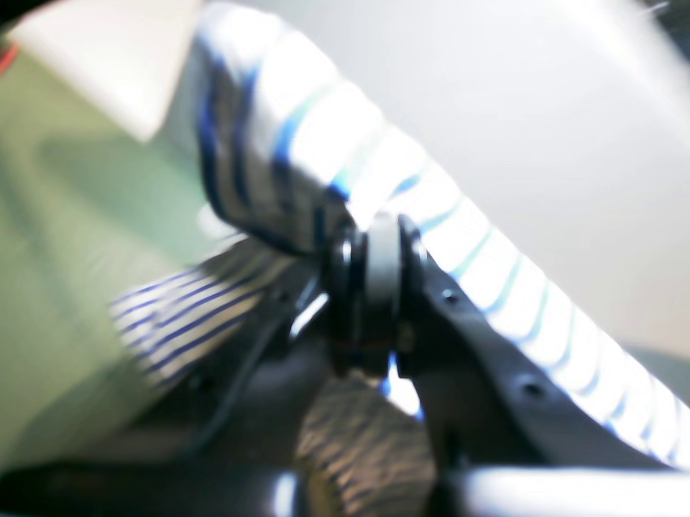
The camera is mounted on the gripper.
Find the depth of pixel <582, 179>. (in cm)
I'd say 34.8 cm.
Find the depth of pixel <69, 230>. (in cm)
I'd say 44.0 cm.
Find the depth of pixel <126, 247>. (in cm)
I'd say 46.3 cm.
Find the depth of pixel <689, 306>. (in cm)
I'd say 40.3 cm.
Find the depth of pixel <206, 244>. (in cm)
I'd say 51.7 cm.
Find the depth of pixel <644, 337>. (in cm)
I'd say 45.2 cm.
